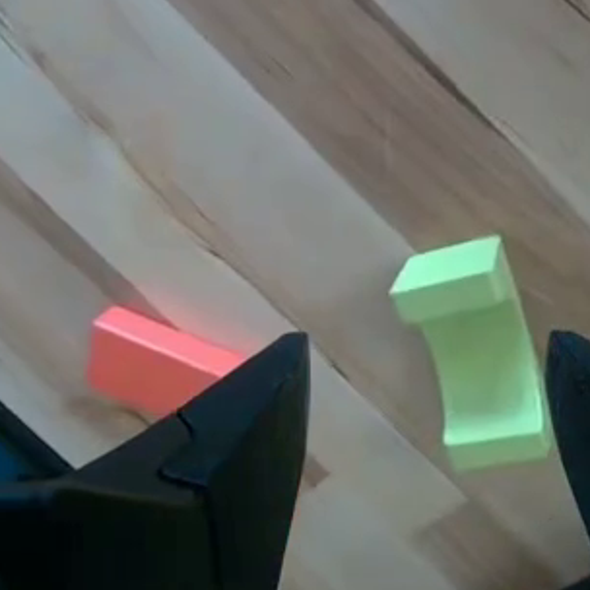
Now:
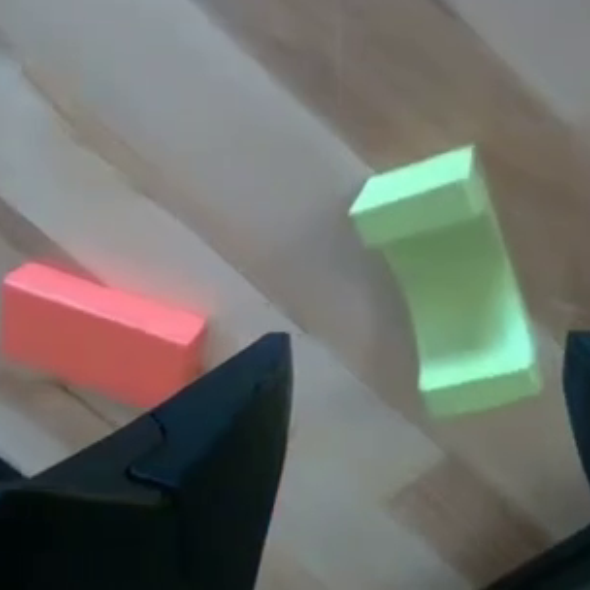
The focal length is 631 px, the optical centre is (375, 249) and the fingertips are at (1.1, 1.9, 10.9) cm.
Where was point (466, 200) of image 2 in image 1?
[491, 289]
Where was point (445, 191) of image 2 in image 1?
[473, 279]
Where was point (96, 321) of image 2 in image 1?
[167, 359]
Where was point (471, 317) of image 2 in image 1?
[492, 388]
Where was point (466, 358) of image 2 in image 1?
[486, 420]
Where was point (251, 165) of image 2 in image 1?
[309, 238]
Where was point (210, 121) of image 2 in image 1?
[277, 200]
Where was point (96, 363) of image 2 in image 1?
[166, 397]
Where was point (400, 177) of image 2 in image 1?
[436, 260]
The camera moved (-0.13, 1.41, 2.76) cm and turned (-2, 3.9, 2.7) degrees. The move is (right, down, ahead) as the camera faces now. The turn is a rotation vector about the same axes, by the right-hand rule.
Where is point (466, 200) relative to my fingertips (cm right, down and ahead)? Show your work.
Same point in image 1: (491, 289)
Lens distortion: small
Corrected for the turn = (491, 289) rotated by (2, -3.9, -2.7) degrees = (448, 262)
Parallax in y = 262 - 200 = 62 px
Pixels from centre = 262 - 249 = 13 px
Depth = (focal length * move down - pixels from centre * move ahead) / parallax = (631 * 1.41 - 13 * 2.76) / 62 = (889.71 - 35.88) / 62 = 853.83 / 62 = 13.8 cm
Right of the camera = (x - centre x) * depth / focal length = (466 - 375) * 13.8 / 631 = 2.0 cm
Down from the camera = (y - centre y) * depth / focal length = (200 - 249) * 13.8 / 631 = -1.1 cm
Offset = (right, down, depth) - fingertips = (2.0, -1.1, 13.8) - (1.1, 1.9, 10.9) = (0.9, -3.0, 2.9) cm
Would closing now pinch that exact spot? no
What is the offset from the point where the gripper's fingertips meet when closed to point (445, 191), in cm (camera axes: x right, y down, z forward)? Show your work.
Same point in image 1: (473, 279)
Lens distortion: small
Corrected for the turn = (473, 279) rotated by (2, -3.9, -2.7) degrees = (430, 253)
Parallax in y = 253 - 191 = 62 px
Pixels from centre = 253 - 249 = 4 px
Depth = (focal length * move down - pixels from centre * move ahead) / parallax = (631 * 1.41 - 4 * 2.76) / 62 = (889.71 - 11.04) / 62 = 878.67 / 62 = 14.2 cm
Right of the camera = (x - centre x) * depth / focal length = (445 - 375) * 14.2 / 631 = 1.6 cm
Down from the camera = (y - centre y) * depth / focal length = (191 - 249) * 14.2 / 631 = -1.3 cm
Offset = (right, down, depth) - fingertips = (1.6, -1.3, 14.2) - (1.1, 1.9, 10.9) = (0.5, -3.2, 3.3) cm
Would closing now pinch that exact spot? no
